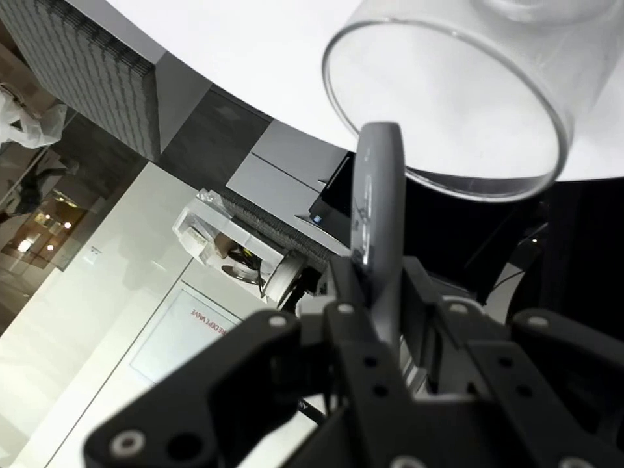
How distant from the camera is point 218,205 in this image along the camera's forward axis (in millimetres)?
1757

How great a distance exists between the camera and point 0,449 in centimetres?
353.6

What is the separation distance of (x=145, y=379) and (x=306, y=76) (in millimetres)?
3710

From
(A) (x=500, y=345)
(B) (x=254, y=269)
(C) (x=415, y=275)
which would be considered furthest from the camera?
(B) (x=254, y=269)

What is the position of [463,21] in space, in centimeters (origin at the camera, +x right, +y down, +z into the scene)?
(3.9, -5.5, 12.5)

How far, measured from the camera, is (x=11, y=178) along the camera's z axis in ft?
13.009

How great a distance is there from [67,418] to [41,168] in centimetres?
208.4

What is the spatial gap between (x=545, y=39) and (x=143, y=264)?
13.351 feet

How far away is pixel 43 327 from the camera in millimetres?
3823

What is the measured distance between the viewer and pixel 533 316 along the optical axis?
125mm

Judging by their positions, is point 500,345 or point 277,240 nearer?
point 500,345

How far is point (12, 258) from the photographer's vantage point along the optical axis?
158.68 inches

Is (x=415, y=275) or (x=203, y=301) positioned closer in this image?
(x=415, y=275)

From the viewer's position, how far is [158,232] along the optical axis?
3994mm

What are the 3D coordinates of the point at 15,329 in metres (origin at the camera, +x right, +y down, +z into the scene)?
(-2.455, 0.789, 3.831)

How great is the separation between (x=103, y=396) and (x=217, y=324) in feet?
3.370

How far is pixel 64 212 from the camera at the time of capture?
4.137 metres
